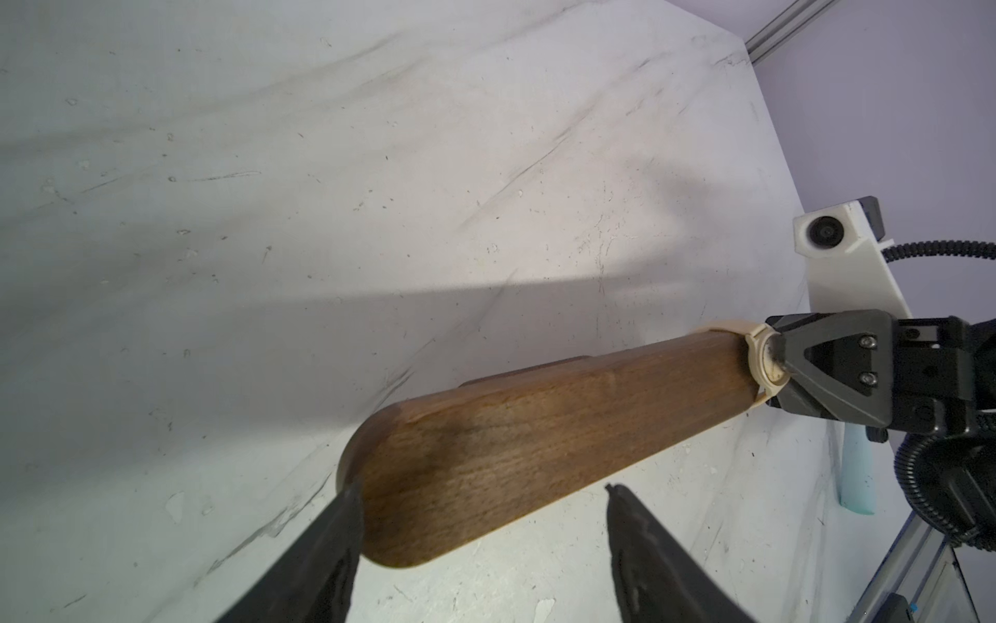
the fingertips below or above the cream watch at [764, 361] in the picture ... Below.
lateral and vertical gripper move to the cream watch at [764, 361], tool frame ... Right 6.4 inches / down 1.3 inches.
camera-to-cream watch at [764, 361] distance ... 8.2 inches.
